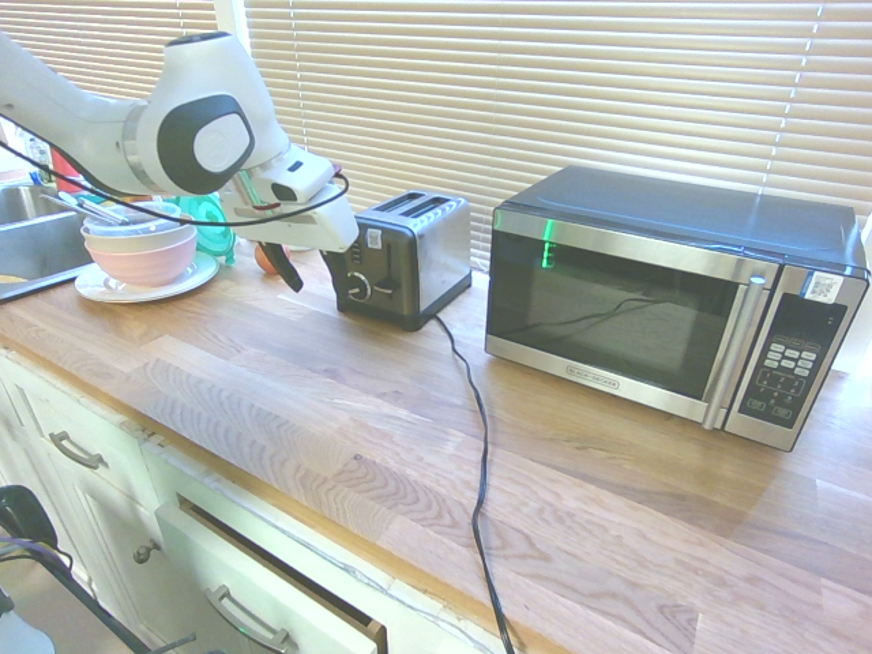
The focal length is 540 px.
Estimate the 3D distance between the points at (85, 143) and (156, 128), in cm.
10.0
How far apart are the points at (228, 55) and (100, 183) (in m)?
0.188
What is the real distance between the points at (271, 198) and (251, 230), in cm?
11.5
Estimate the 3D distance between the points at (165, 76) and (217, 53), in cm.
5.4
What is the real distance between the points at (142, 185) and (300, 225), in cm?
17.6
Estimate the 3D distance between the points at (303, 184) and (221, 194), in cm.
15.9
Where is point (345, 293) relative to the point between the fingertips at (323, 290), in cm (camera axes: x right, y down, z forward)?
3.7, 0.6, -3.2
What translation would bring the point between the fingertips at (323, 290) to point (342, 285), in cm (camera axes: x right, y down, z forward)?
3.5, -0.4, -4.5
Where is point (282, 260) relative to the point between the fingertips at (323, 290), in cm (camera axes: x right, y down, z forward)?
-5.2, -4.0, -2.3
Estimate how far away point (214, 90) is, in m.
0.522
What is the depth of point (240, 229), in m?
0.720
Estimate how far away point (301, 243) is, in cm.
67.9
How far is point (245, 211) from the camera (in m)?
0.691
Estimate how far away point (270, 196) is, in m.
0.612
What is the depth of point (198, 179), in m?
0.511
